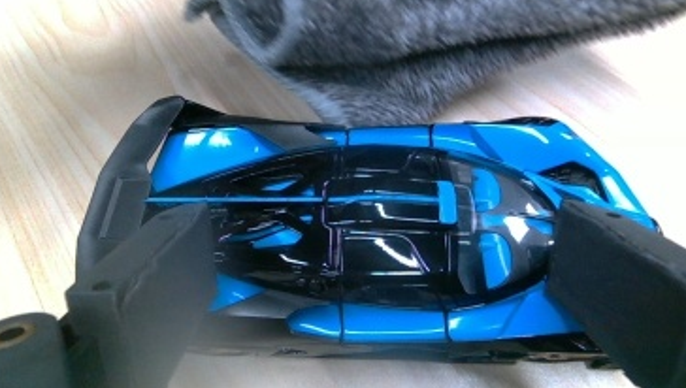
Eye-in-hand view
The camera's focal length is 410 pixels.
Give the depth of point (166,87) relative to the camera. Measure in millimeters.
Close to 168mm.

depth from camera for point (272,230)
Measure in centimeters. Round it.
Close to 10cm.

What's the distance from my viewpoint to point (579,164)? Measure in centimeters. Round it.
Its depth is about 12cm.

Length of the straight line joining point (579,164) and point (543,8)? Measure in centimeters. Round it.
Approximately 5cm.

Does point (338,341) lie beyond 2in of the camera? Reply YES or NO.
YES.

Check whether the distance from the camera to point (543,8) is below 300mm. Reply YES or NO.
YES.

